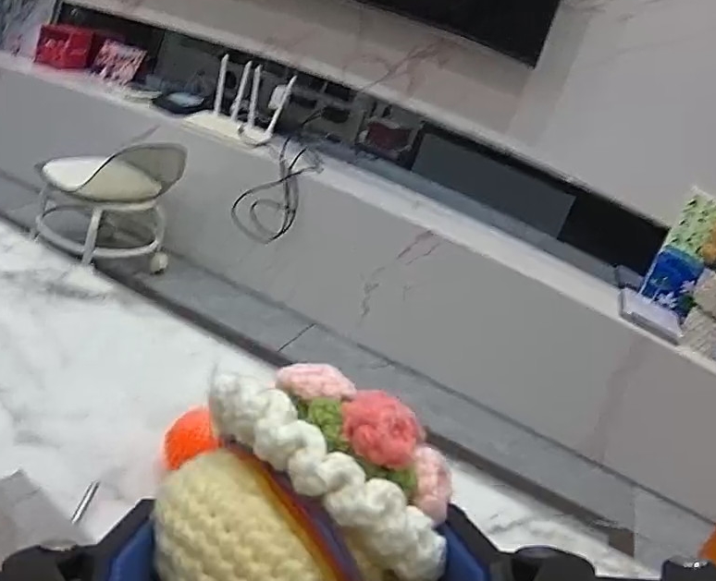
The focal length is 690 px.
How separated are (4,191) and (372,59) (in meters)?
0.978

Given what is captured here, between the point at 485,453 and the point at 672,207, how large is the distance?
709mm

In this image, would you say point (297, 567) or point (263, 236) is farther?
point (263, 236)

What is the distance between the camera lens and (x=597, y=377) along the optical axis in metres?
1.341

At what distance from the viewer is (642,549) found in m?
1.135

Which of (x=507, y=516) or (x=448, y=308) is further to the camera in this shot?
(x=448, y=308)

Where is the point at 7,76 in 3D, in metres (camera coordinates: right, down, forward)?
(-0.922, -0.597, 1.636)

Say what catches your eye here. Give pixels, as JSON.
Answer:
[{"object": "ball", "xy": [191, 436]}, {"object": "doll", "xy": [284, 545]}]

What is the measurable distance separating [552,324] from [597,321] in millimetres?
91

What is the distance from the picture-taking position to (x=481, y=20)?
138.8 centimetres

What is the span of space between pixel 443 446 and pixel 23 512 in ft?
3.426

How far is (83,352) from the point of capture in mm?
409

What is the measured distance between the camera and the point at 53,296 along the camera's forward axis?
45.8cm

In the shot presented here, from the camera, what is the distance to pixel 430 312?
1.427 metres

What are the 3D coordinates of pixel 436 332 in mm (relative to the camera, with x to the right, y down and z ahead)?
(162, 85, 1433)

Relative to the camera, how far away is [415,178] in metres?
1.634

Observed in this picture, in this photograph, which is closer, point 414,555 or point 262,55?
point 414,555

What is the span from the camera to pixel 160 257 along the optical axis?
146.4 centimetres
